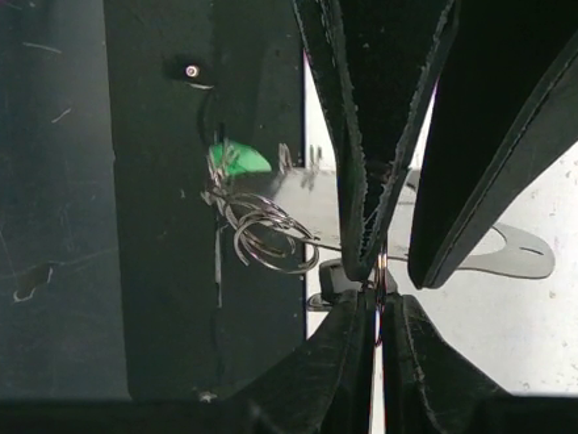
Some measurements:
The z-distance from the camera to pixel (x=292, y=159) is 0.418 m.
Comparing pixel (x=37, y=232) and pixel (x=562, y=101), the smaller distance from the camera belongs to pixel (x=562, y=101).
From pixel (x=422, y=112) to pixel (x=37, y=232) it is 0.401 m.
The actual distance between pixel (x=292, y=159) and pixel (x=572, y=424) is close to 0.391 m.
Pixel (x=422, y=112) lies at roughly 0.090 m from the camera.
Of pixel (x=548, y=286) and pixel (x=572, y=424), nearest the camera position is pixel (x=572, y=424).
